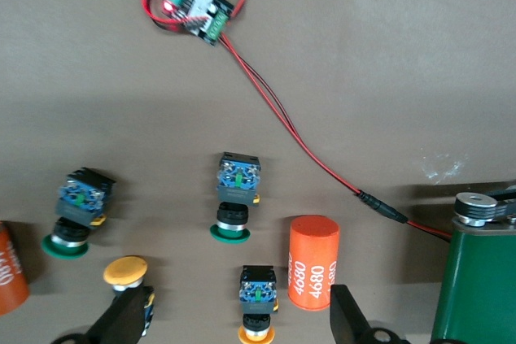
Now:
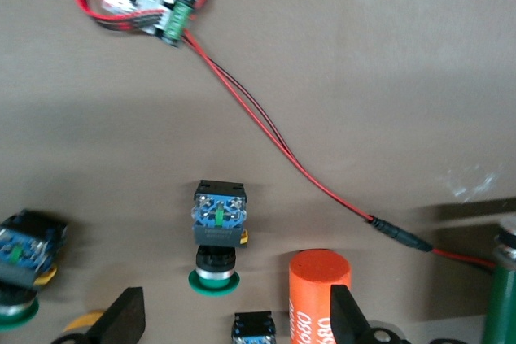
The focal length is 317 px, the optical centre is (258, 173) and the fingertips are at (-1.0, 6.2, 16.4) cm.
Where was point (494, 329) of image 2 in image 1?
[448, 287]
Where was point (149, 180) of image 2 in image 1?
[183, 149]
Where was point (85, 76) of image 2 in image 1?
[141, 64]
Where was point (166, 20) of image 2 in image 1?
[208, 25]
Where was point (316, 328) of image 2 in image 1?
[309, 274]
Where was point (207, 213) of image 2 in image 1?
[229, 176]
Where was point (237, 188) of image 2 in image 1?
[253, 159]
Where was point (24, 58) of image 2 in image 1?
[96, 48]
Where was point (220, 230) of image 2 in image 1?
[238, 190]
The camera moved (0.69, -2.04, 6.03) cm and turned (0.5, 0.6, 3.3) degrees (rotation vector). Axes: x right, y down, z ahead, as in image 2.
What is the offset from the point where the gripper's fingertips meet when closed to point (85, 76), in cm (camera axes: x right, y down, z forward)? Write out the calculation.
Match in image 1: (141, 64)
Lens distortion: small
With the camera's turn undone = (141, 64) rotated by (-0.5, -0.6, -3.3) degrees = (132, 74)
Shift in x = 132 − 85 = 47 px
Pixels from centre = 132 − 258 = -126 px
Depth = (focal length × move right − pixels from centre × move ahead) / shift = (317 × 0.69 − (-126) × 6.03) / 47 = (218.73 − (-759.78)) / 47 = 978.51 / 47 = 20.8 cm
Right of the camera ≈ -11.6 cm
Down from the camera ≈ -6.4 cm
Offset = (right, down, depth) − fingertips = (-11.6, -6.4, 20.8) − (-1.0, 6.2, 16.4) = (-10.6, -12.6, 4.4) cm
Between the fingers? no
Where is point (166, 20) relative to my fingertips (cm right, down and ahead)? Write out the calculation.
Match in image 1: (208, 25)
Lens distortion: small
With the camera's turn undone = (208, 25) rotated by (-0.5, -0.6, -3.3) degrees = (196, 31)
Shift in x = 196 − 166 = 30 px
Pixels from centre = 196 − 258 = -62 px
Depth = (focal length × move right − pixels from centre × move ahead) / shift = (317 × 0.69 − (-62) × 6.03) / 30 = (218.73 − (-373.86)) / 30 = 592.59 / 30 = 19.8 cm
Right of the camera ≈ -5.8 cm
Down from the camera ≈ -9.7 cm
Offset = (right, down, depth) − fingertips = (-5.8, -9.7, 19.8) − (-1.0, 6.2, 16.4) = (-4.8, -15.9, 3.4) cm
Between the fingers? no
